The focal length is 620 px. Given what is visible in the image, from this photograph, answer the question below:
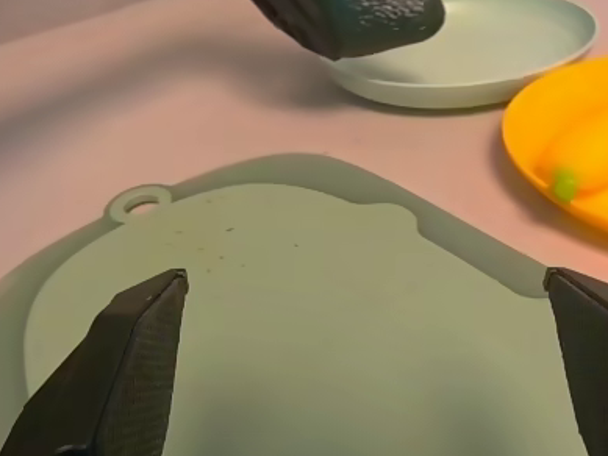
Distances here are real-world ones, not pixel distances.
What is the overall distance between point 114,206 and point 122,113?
138mm

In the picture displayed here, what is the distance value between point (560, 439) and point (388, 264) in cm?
10.9

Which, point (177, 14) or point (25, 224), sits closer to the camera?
point (25, 224)

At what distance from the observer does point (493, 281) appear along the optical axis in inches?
10.27

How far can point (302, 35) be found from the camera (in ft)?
1.17

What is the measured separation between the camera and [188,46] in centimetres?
57.6

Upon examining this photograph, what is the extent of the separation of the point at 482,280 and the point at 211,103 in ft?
0.90

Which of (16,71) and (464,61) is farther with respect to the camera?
(16,71)

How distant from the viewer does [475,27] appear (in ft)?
1.64

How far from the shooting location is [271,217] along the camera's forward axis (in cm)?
32.5

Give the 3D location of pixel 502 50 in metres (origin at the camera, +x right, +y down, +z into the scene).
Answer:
(0.146, -0.130, 0.453)

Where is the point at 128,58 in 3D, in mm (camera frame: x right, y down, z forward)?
(-159, -154, 568)

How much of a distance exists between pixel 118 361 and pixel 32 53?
61.0 centimetres

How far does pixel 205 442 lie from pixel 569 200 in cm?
18.7

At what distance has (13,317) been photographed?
0.951 ft

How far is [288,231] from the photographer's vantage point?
0.31 metres

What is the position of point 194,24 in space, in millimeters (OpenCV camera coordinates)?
(-110, -204, 626)

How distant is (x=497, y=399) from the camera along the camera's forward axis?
0.697 ft

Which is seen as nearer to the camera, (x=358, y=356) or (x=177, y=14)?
(x=358, y=356)

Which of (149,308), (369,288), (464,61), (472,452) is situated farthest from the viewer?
(464,61)

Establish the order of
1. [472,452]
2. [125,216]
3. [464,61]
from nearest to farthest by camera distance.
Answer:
[472,452] < [125,216] < [464,61]

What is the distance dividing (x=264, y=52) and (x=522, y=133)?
0.895 feet

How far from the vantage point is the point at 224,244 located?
31.2cm
